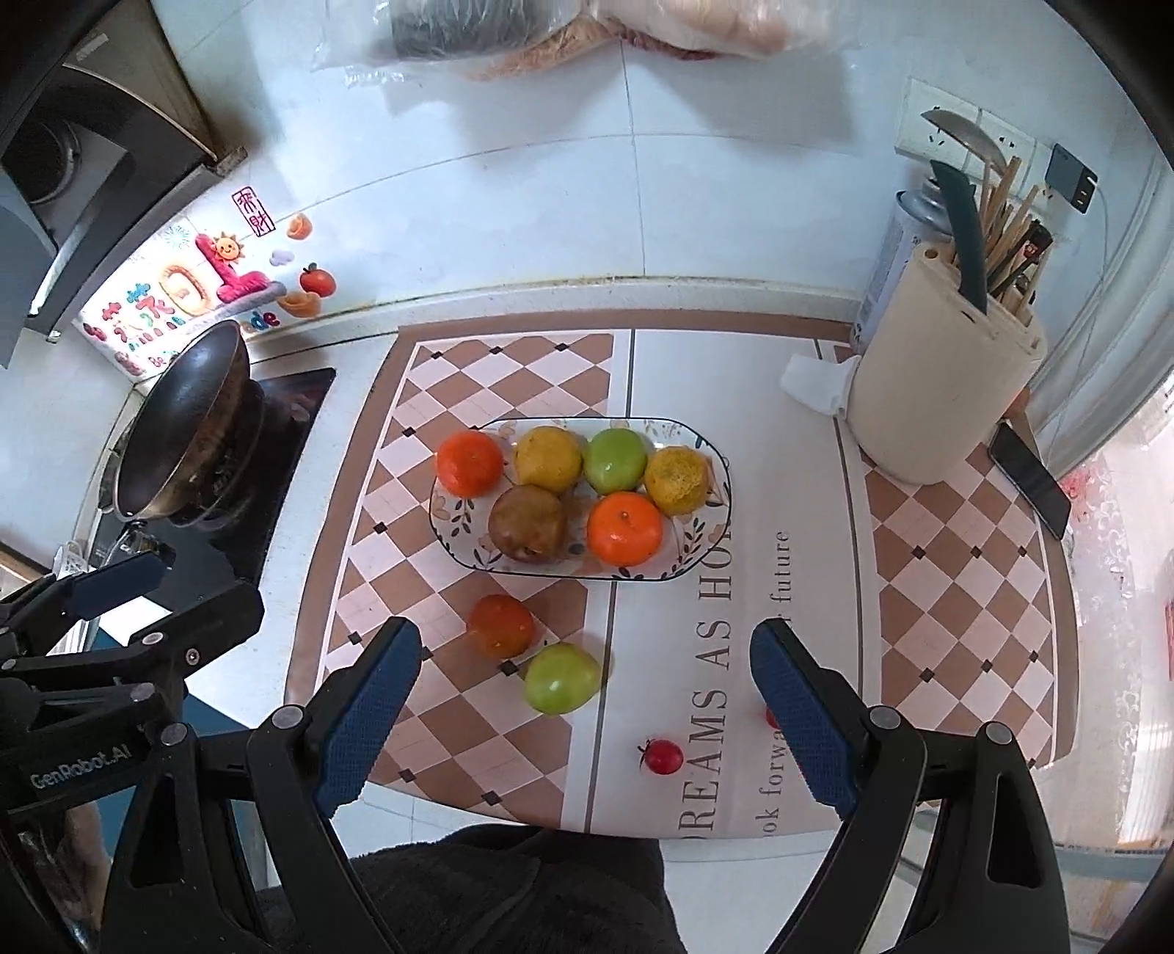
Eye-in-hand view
(1) For my lab report, what is the width of the dark orange fruit, in centimetres? Leave out the unit.
Solution: 5.5
(2) Give the 3D distance separating the cream utensil holder near (938, 396) and the patterned oval plate near (459, 531). In centimetres, please. Leave out the unit.
Solution: 44.5
(3) Out of the small red cherry tomato and the patterned oval plate, which is closer in?
Solution: small red cherry tomato
(4) Tell me the width of the brown pear in the real world. In centimetres, please. Leave out the unit.
Solution: 6.4
